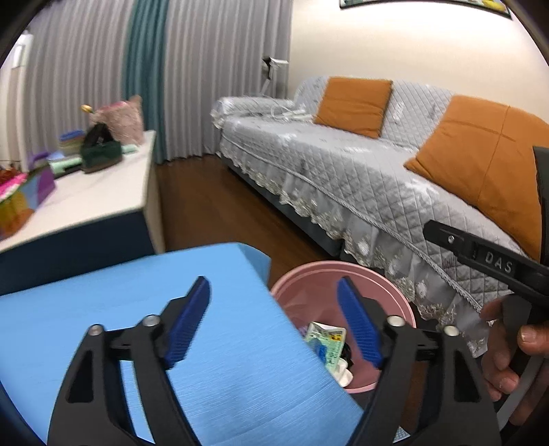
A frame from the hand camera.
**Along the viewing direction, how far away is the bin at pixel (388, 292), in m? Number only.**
0.339

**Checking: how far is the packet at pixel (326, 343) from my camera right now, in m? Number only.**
0.400

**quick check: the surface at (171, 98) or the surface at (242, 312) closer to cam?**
surface at (242, 312)

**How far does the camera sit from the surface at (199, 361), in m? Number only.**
0.183

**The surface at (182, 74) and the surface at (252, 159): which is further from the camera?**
surface at (182, 74)

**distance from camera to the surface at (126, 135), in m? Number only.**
0.588

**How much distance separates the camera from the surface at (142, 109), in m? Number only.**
1.431

